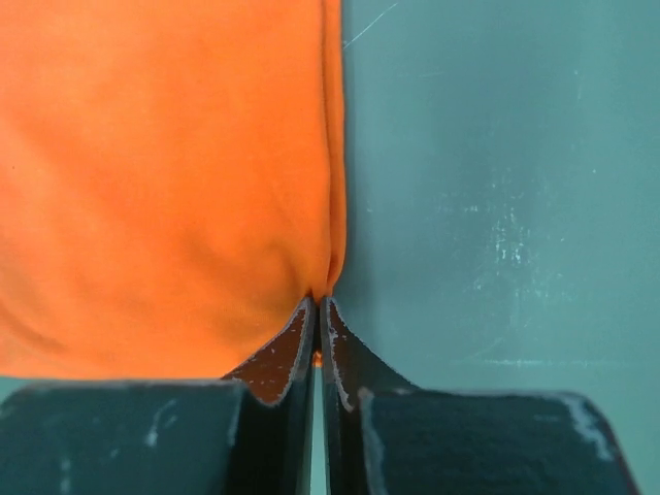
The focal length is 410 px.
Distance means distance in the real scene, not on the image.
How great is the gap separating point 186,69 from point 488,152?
10.4 cm

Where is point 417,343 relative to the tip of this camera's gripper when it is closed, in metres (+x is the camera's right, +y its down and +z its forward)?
(0.036, 0.015, 0.002)

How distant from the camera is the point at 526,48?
128 mm

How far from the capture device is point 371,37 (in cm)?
13.4

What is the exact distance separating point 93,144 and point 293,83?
2.90 inches

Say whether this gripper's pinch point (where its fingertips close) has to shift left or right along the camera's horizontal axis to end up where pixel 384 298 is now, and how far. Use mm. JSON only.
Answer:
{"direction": "right", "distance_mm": 24}

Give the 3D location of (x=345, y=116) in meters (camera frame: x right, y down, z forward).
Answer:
(0.006, -0.047, 0.139)

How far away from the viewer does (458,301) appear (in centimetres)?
14.6

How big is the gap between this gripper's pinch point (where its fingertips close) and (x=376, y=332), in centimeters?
2.4

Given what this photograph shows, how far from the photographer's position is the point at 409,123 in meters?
0.137

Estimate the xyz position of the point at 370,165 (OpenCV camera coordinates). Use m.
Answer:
(0.014, -0.030, 0.141)

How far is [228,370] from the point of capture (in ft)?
0.489

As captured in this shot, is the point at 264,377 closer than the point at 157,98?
Yes

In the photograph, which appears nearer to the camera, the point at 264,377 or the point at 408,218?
the point at 264,377

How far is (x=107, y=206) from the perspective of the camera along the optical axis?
143mm

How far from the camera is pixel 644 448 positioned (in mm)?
146

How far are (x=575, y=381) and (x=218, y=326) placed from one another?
13.1cm

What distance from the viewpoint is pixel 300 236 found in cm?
13.7

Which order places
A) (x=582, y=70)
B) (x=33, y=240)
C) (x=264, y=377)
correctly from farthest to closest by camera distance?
(x=33, y=240) > (x=582, y=70) > (x=264, y=377)

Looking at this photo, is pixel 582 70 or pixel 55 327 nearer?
pixel 582 70

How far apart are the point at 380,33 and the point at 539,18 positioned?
0.165ft

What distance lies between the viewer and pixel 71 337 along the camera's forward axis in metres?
0.148

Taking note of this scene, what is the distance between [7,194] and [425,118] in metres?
0.152

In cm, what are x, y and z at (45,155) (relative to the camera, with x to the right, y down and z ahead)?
(-10.1, -3.4, 14.1)

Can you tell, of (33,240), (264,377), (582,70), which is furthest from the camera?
(33,240)

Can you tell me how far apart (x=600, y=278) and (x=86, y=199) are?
0.183 m

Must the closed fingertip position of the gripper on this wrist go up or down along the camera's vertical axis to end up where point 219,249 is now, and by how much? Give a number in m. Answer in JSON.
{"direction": "up", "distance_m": 0.021}
